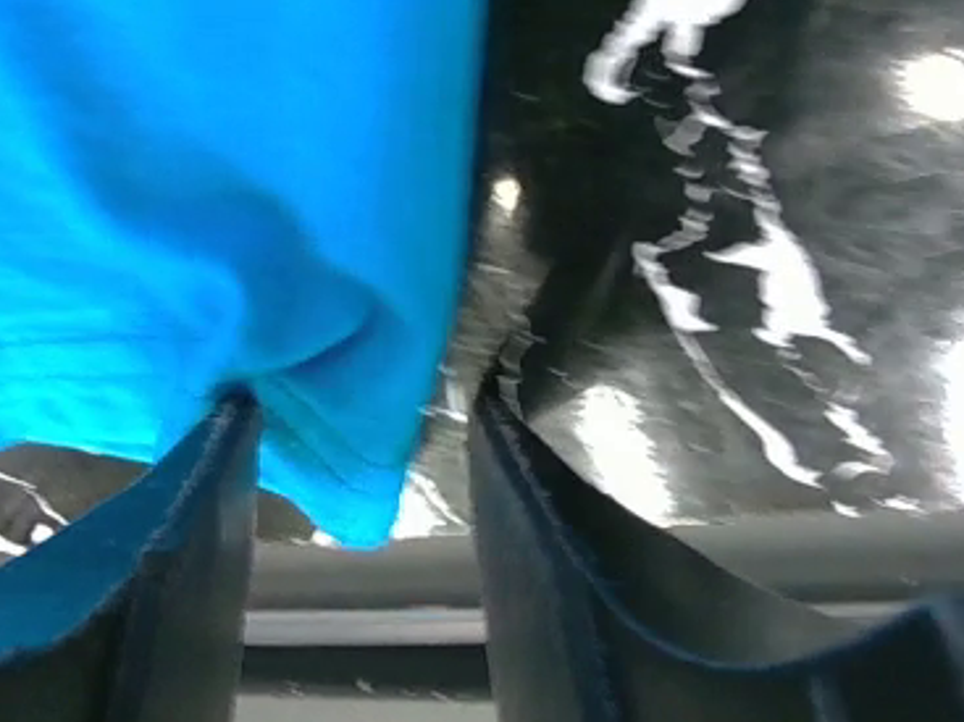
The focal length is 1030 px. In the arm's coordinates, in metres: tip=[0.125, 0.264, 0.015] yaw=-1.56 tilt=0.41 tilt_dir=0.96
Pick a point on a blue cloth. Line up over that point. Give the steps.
Blue cloth: at (3, 9)
Spot straight below the gripper: (361, 427)
Gap right in the image ≈ -0.045 m
Gap up in the image ≈ 0.058 m
Image right, in the arm's axes = (cos(yaw), sin(yaw)) = (cos(-1.56), sin(-1.56)) = (0.011, -1.000)
Image up, in the arm's axes = (-sin(yaw), cos(yaw)) = (1.000, 0.011)
Move = gap right · image right + gap up · image up = -0.045 · (0.011, -1.000) + 0.058 · (1.000, 0.011) = (0.058, 0.046) m
New position = tip + move = (0.125, 0.264) + (0.058, 0.046) = (0.183, 0.310) m
Length of the move = √(0.058² + 0.046²) = 0.074 m
Lined up before moving (within 0.02 m)? 0.074 ≥ 0.02, so no
